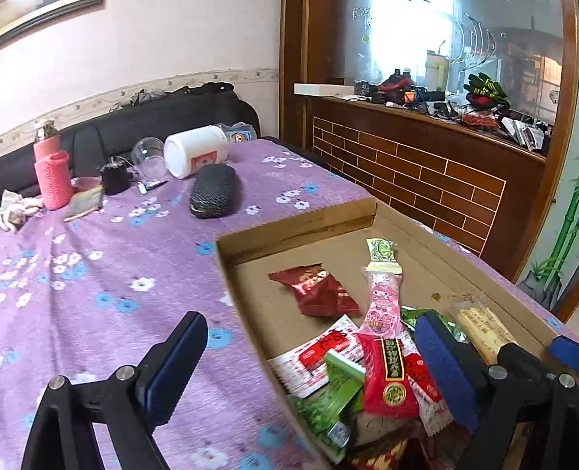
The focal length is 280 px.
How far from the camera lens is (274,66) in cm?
166.3

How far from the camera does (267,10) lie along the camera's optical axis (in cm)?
141.0

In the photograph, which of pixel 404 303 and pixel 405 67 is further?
pixel 405 67

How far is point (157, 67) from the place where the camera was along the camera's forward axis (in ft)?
4.224

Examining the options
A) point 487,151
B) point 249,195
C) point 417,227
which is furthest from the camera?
point 487,151

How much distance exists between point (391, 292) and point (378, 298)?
0.018 metres

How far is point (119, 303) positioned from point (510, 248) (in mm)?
971

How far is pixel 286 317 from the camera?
228 millimetres

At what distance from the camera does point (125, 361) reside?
18.3 cm

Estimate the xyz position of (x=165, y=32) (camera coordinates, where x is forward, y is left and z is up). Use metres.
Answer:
(1.193, 0.772, 1.196)

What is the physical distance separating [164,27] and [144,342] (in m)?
1.760

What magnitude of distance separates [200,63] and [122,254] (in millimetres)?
1596

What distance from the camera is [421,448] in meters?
0.100

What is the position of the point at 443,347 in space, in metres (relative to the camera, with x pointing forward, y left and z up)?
(0.077, -0.051, -0.038)

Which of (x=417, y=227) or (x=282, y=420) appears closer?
(x=282, y=420)

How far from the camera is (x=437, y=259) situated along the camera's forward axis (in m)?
0.264

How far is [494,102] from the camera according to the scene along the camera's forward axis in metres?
0.608

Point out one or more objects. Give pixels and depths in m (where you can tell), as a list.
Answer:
- pink cartoon-printed pack (383, 298): 0.212 m
- purple cloth (89, 275): 0.260 m
- pink knitted bottle sleeve (52, 179)
- dark red pouch (313, 289): 0.211 m
